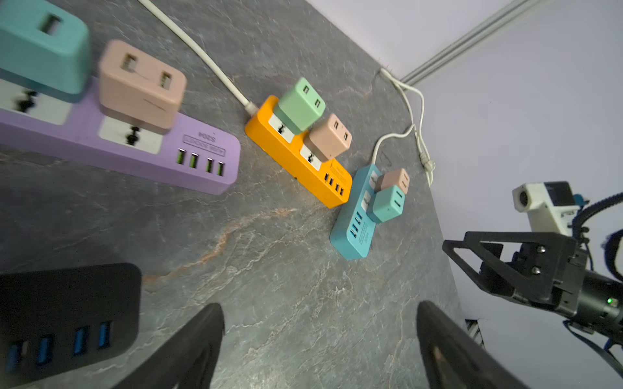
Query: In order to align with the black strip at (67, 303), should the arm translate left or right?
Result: left
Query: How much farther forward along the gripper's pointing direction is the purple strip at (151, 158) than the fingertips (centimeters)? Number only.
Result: 9.5
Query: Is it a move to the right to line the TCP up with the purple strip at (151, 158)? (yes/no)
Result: No.
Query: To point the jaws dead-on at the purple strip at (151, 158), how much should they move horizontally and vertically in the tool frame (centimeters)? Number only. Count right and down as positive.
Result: [-11.9, -3.6]
